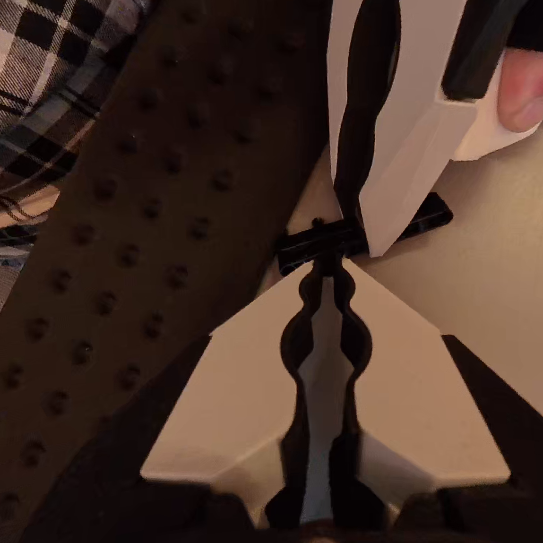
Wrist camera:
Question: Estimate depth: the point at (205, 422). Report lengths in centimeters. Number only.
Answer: 7.3

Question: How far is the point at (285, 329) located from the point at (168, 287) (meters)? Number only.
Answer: 0.080

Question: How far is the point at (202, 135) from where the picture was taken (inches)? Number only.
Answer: 6.7

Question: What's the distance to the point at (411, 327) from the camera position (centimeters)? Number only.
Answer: 9.2

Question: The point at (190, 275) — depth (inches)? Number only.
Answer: 6.3

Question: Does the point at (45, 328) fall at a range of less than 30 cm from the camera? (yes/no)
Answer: yes

